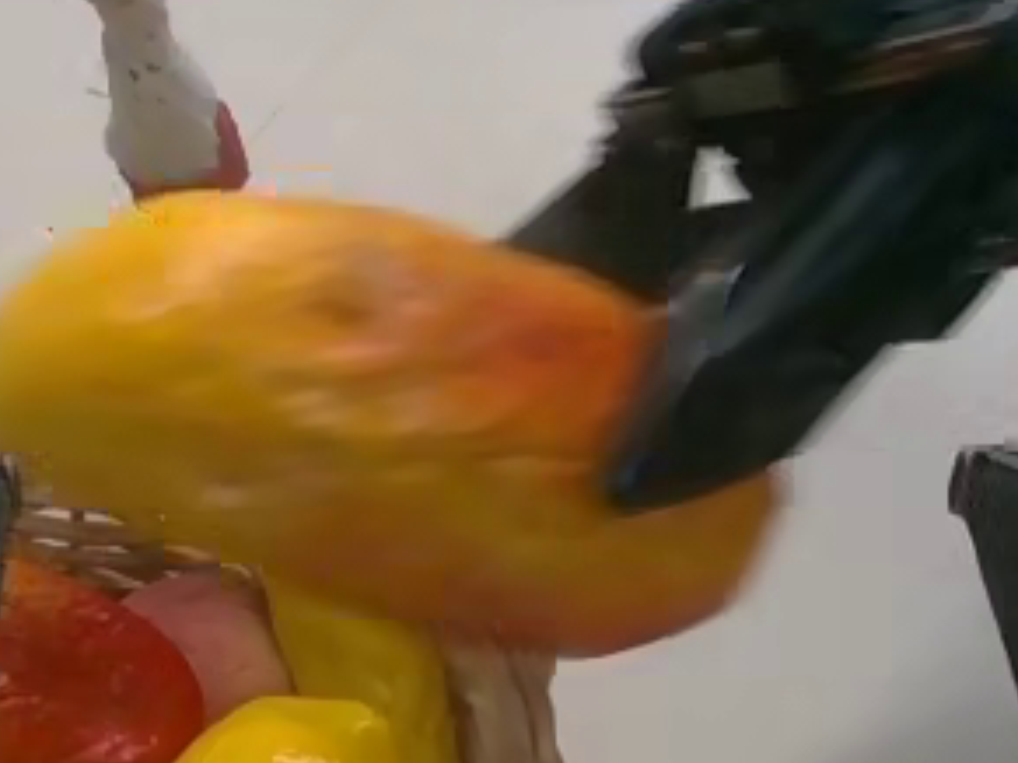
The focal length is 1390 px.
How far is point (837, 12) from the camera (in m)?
0.193
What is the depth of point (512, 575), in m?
0.164
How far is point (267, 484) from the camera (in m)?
0.155
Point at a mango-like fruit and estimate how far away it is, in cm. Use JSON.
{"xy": [369, 404], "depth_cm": 15.3}
